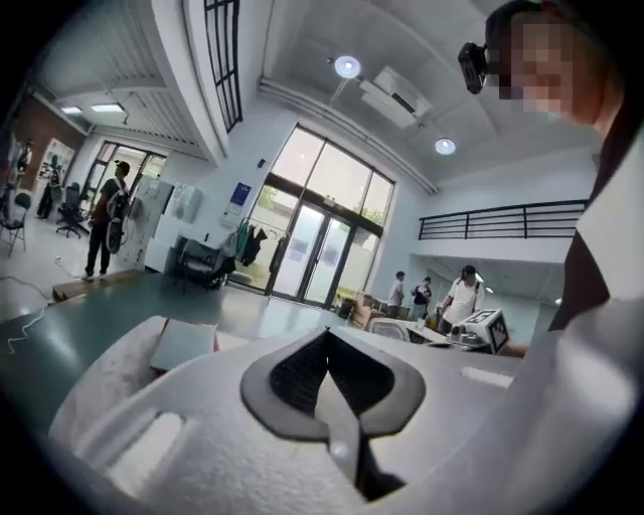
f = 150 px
**Which of the point at (195, 253) and the point at (414, 137) is at the greater distance from the camera?**
point at (414, 137)

**Which of the point at (206, 159) and the point at (432, 229) is at the greater distance from the camera?**
point at (432, 229)

**Which of the point at (367, 155) and the point at (276, 204) is at the greater distance from the camera?**
point at (367, 155)

**If I'm looking through this camera, how far away is the point at (307, 222) in feet? Number only.**
11.8

**Determine the distance from the point at (367, 155) to the point at (276, 204). Measure in feet. Number only.**
9.6

